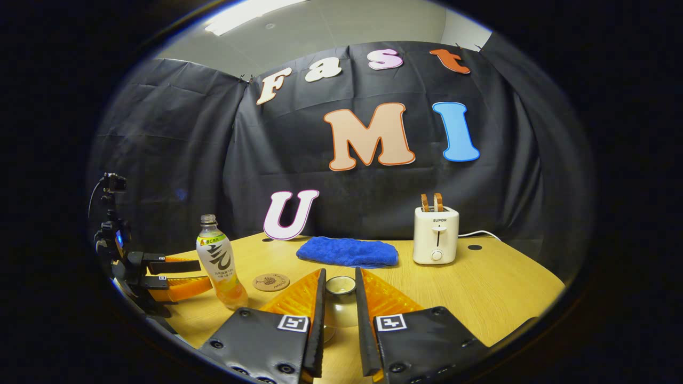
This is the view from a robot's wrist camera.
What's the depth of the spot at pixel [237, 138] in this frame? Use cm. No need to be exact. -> 96 centimetres
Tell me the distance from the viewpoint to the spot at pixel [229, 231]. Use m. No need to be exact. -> 0.96 metres
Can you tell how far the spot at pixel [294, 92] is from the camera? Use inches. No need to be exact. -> 33 inches
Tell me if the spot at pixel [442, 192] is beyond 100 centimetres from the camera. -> No
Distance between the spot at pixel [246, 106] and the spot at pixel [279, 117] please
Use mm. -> 462 millimetres
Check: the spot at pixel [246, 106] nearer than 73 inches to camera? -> Yes
